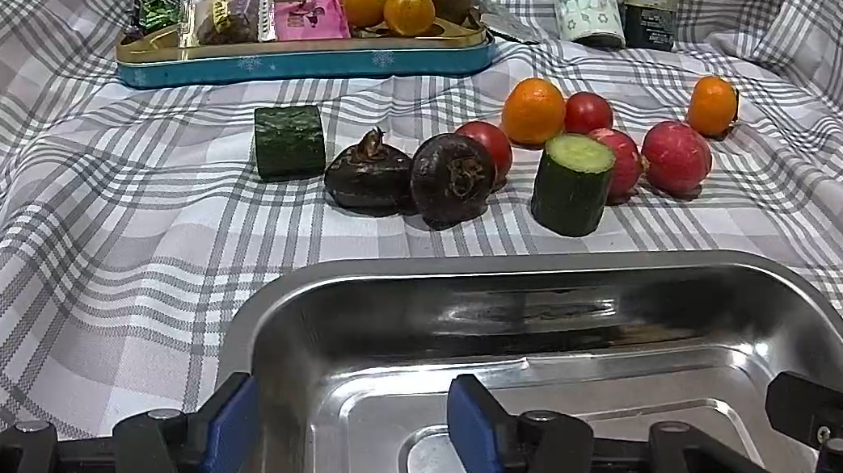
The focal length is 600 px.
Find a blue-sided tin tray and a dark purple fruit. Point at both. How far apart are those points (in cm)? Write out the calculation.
Blue-sided tin tray: pixel (451, 49), depth: about 43.2 cm
Dark purple fruit: pixel (451, 181), depth: about 27.5 cm
Difference in the image plane: about 12.1 cm
Depth difference = 43.2 - 27.5 = 15.7 cm
Straight-line distance = sqrt(difference in the image plane^2 + depth difference^2) = sqrt(12.1^2 + 15.7^2) = 19.8 cm
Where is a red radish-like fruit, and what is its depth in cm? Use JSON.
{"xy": [680, 158], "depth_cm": 29.3}
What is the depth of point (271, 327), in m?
0.212
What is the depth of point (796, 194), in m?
0.297
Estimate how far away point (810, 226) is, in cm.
28.0
